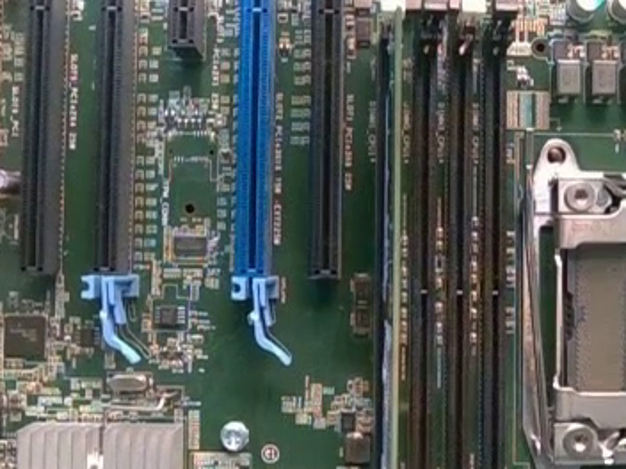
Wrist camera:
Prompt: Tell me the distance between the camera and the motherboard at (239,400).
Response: 0.20 m

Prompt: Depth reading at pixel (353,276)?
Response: 0.21 m

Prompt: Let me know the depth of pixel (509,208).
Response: 0.20 m

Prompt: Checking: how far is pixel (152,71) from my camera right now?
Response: 0.21 m

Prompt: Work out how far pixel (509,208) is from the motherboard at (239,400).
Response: 0.10 m

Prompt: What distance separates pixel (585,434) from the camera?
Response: 0.19 m

